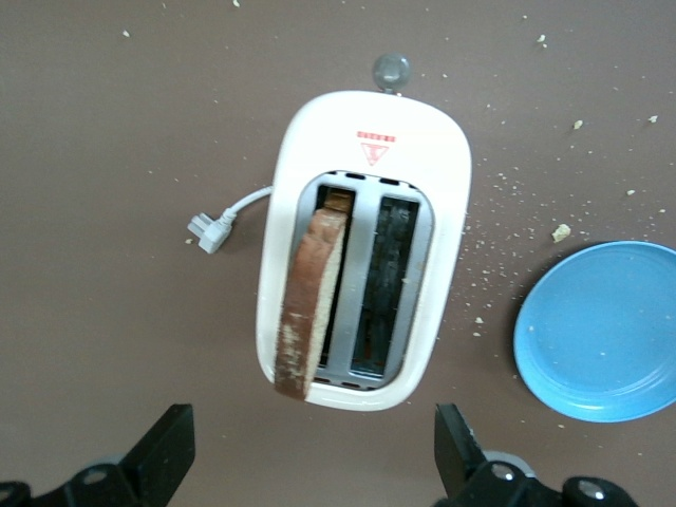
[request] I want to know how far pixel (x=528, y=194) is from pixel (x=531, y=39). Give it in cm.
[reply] roughly 14.4 centimetres
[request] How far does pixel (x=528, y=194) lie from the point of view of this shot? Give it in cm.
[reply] roughly 41.0 centimetres
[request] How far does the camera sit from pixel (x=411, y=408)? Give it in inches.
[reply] roughly 18.8 inches
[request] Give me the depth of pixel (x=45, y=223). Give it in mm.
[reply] roughly 453 millimetres
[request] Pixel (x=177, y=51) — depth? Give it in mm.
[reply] roughly 401 millimetres
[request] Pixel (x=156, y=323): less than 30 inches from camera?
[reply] yes
